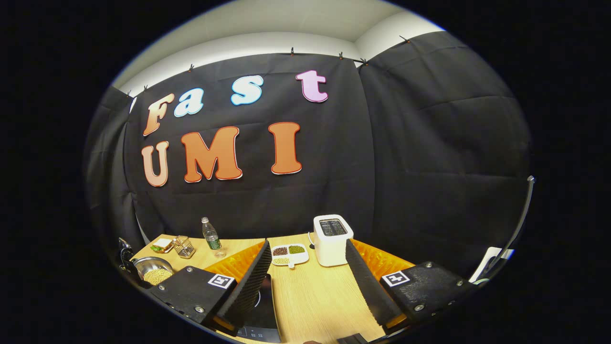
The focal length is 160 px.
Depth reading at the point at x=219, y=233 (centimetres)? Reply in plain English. It's about 74.2 cm away.
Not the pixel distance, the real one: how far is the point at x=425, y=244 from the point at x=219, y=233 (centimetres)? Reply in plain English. About 106.5 cm.
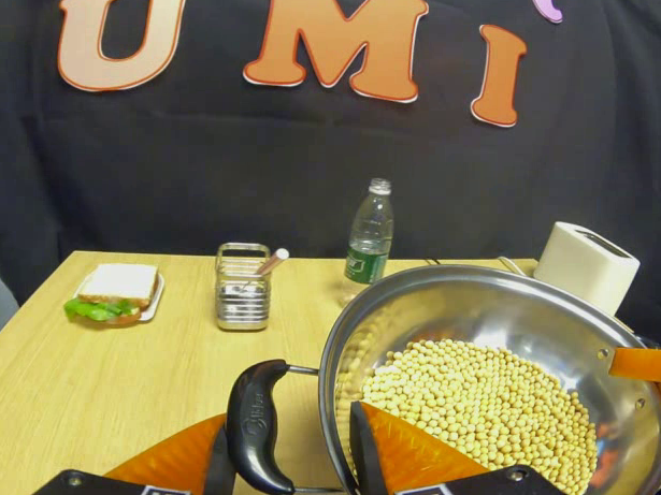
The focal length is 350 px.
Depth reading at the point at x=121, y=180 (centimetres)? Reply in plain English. It's about 59.8 cm away.
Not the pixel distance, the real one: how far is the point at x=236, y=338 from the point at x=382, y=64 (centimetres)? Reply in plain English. About 62.9 cm.
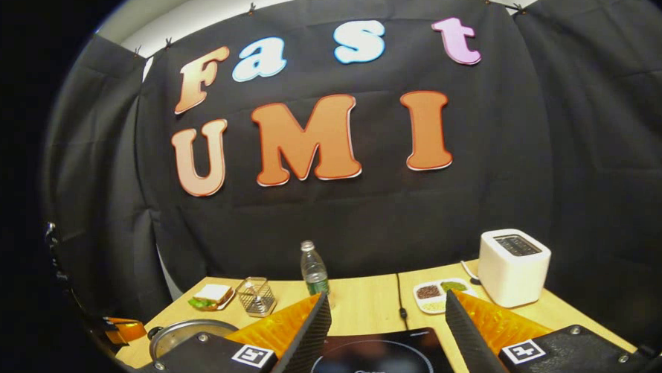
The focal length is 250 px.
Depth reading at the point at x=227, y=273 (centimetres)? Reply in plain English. It's about 87.0 cm away.
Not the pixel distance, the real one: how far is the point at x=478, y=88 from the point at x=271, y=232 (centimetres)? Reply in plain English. About 88.4 cm.
